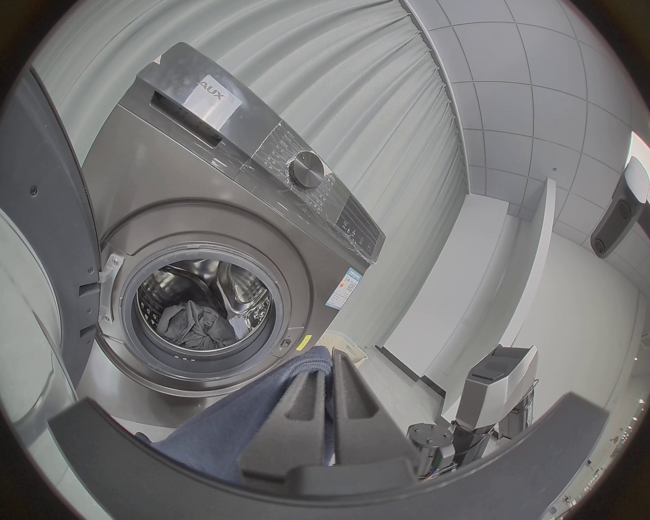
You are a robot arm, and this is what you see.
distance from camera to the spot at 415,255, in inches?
Somewhere near 71.2 in.
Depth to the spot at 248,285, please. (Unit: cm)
That's 63.3 cm.
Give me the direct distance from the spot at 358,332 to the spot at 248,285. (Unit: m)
About 1.473 m.
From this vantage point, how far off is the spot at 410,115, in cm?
The camera is 103.1 cm from the spot at 410,115.
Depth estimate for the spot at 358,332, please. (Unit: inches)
About 69.5 in from the camera.
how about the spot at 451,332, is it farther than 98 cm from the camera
Yes.
